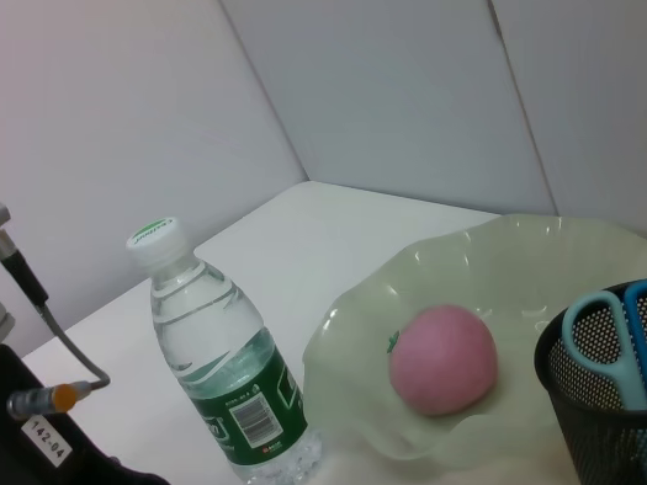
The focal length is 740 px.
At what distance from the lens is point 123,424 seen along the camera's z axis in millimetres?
604

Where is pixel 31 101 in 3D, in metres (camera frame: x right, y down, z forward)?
(-0.308, -0.149, 0.801)

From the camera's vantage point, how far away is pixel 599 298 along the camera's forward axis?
313 mm

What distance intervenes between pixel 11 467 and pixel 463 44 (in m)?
0.434

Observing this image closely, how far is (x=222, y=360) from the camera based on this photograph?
416 millimetres

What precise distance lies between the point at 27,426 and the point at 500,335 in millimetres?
306

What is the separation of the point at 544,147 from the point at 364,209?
0.837 ft

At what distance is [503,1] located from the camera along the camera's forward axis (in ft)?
1.708

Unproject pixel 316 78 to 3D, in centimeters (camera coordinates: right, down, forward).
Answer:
(-0.8, -17.1, 78.0)

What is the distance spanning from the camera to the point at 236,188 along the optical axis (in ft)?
3.002

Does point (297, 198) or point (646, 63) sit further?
point (297, 198)

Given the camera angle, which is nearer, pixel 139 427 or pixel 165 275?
pixel 165 275

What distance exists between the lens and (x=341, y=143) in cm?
81.6

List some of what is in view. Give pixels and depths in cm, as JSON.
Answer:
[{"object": "bottle", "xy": [224, 366], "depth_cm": 41.7}, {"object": "fruit plate", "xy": [345, 329], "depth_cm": 50.2}, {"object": "peach", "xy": [443, 358], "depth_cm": 42.5}]

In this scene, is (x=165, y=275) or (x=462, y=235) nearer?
(x=165, y=275)

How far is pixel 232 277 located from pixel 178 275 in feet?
1.191

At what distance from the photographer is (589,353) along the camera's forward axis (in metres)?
0.323

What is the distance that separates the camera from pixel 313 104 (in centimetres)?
81.6
